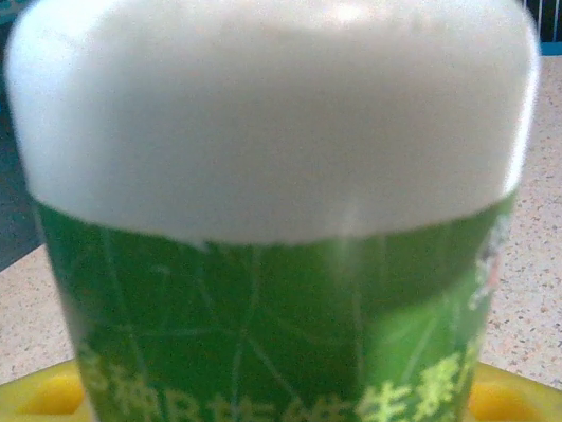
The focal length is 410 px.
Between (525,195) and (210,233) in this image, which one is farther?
(525,195)

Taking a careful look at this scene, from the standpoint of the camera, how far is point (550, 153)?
344 mm

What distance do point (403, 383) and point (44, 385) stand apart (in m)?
0.058

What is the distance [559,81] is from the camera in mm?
433

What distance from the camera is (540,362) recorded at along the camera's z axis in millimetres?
211

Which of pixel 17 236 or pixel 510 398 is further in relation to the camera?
pixel 17 236

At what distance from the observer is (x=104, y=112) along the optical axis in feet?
0.139

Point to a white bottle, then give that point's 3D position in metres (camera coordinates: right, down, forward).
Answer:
(272,116), at (-0.001, -0.010, 0.042)

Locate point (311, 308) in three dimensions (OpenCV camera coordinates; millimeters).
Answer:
(3, 11, 46)

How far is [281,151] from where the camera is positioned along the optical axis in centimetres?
4.3

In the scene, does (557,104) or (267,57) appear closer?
(267,57)

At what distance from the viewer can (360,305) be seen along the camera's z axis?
0.047m

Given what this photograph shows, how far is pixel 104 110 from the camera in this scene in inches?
1.66

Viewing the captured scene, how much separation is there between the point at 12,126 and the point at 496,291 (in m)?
0.482

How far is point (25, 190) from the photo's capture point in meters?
0.458

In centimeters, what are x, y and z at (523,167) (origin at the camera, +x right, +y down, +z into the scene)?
(19.6, -3.5, 33.5)

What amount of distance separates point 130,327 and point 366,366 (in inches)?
1.10
